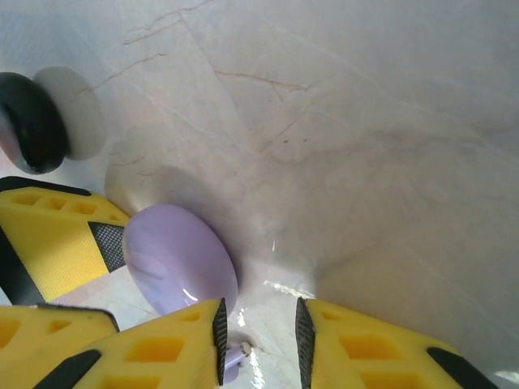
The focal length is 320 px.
The along-axis distance from the fingertips to the white disc at (81, 109) works out to 7.0 centimetres.
The off-center distance of the black disc at (31, 121) from the gripper centerline is 10.3 centimetres left.
Laterally, the white disc at (81, 109) lies away from the gripper tips by 7.6 centimetres left.
The fingertips would draw even with the black disc at (31, 121) after a forward move of 7.3 centimetres.
